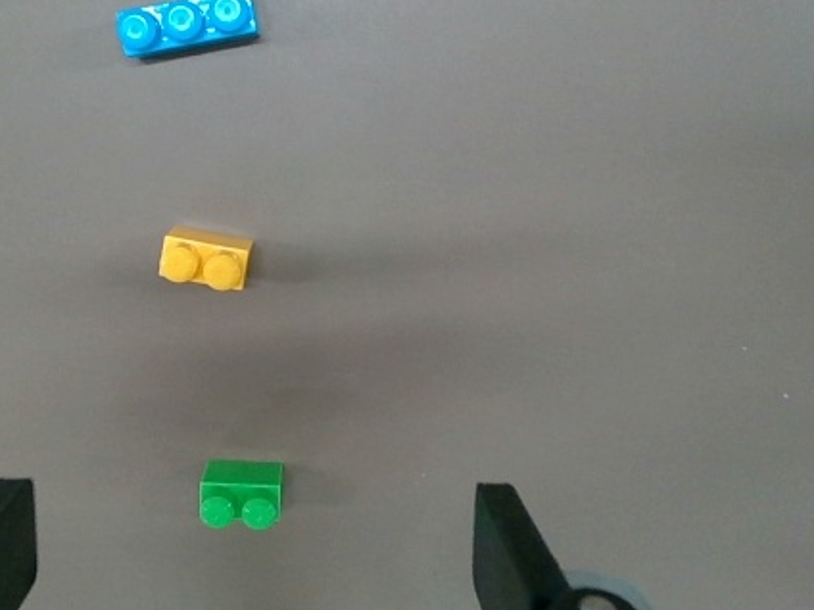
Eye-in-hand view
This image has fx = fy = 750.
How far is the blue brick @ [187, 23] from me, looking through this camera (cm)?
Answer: 50.8
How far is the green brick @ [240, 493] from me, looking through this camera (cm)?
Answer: 58.0
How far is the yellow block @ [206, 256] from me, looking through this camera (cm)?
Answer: 54.5
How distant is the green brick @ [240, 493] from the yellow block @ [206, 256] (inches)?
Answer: 7.6
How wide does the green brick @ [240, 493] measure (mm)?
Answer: 65
